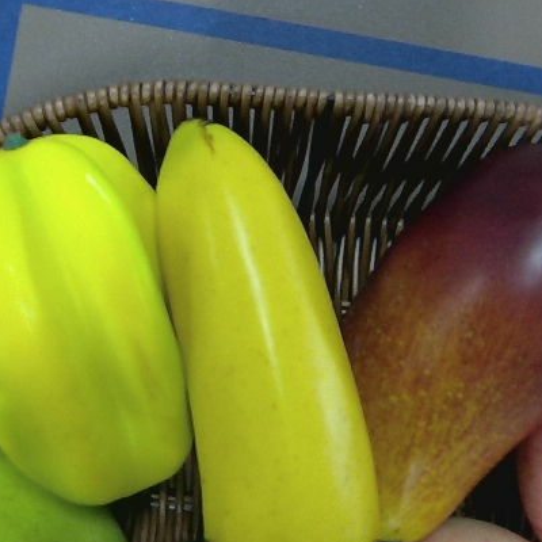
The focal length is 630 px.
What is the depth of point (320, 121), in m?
0.186
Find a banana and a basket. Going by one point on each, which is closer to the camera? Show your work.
Banana: pixel (283, 450), depth ≈ 12.9 cm
Basket: pixel (362, 159), depth ≈ 20.1 cm
Depths: 12.9 < 20.1
Closer: banana
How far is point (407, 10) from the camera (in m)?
0.237
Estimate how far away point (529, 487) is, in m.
0.185
